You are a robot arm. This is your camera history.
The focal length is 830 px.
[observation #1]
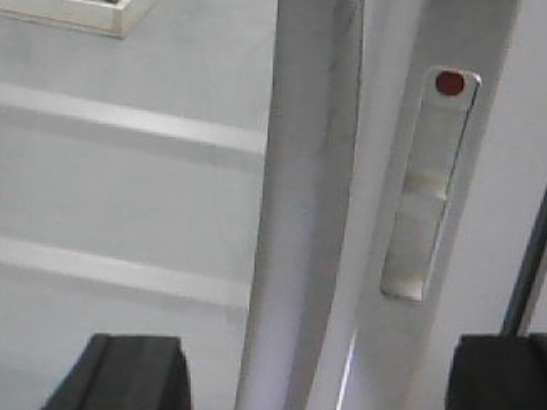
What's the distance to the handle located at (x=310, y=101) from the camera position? Estimated at 21.8 cm.
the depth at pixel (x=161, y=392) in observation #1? 9.8 cm or so.
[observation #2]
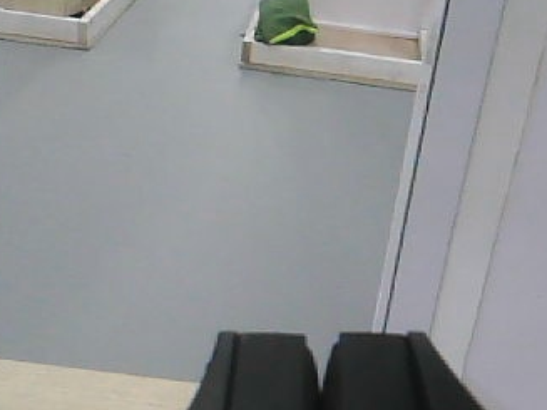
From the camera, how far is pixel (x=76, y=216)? Looks like 197.4 cm.
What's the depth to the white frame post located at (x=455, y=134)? It's 53.5 cm away.
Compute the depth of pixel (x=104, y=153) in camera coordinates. It's about 227.4 cm away.
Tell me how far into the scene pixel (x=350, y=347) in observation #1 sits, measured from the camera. Roughly 32.1 cm from the viewpoint.
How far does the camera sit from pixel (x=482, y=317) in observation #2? Around 59.2 cm.
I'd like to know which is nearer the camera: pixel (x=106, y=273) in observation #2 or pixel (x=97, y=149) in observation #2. Looks like pixel (x=106, y=273) in observation #2.
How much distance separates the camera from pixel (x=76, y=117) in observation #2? 245.2 cm from the camera.
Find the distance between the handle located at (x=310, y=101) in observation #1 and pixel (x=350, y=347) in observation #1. approx 13.3 cm
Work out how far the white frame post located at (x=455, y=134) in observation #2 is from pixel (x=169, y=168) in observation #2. Straight line: 174.2 cm.
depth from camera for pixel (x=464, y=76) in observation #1 Pixel (x=464, y=76) in observation #1 sits about 26.2 cm away.
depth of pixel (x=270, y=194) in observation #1 Pixel (x=270, y=194) in observation #1 sits about 24.1 cm away.
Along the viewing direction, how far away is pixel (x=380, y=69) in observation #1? About 26.4 cm from the camera.
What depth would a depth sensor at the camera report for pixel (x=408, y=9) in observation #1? The camera is 25.4 cm from pixel (x=408, y=9) in observation #1.
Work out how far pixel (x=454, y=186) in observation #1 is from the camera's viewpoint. Looks like 28.3 cm.
